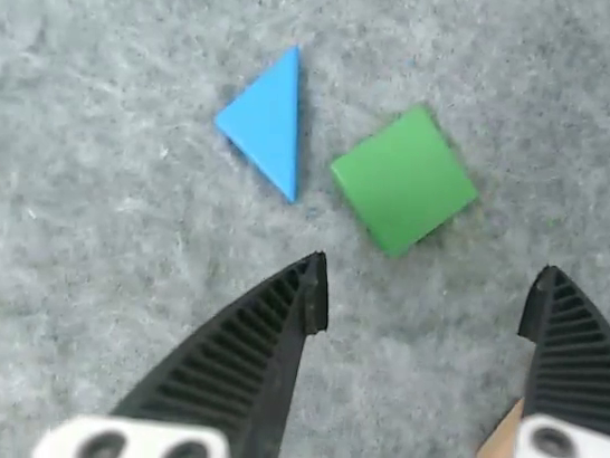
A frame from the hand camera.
Do you know how wide the green square is? Roughly is fine.
=> It's about 4cm across.
For the log: distance between the green square seen at (404, 179) and the light blue triangle seen at (270, 129)? Roughly is fine.
=> I'd say 4cm.
What is the distance between the camera and the green square? Roughly is fine.
=> Roughly 16cm from the viewpoint.
